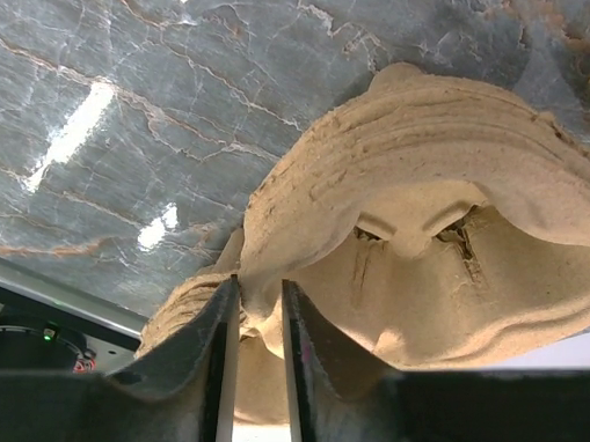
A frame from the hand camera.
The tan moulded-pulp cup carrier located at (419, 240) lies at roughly 7 in from the camera.
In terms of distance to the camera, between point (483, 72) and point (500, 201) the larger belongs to point (483, 72).
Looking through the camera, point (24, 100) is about 7 in away.
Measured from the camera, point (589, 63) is 6 in away.
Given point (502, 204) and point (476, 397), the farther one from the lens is point (502, 204).
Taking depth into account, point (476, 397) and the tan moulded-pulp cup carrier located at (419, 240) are 6 in apart.
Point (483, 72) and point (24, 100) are 7 in apart.
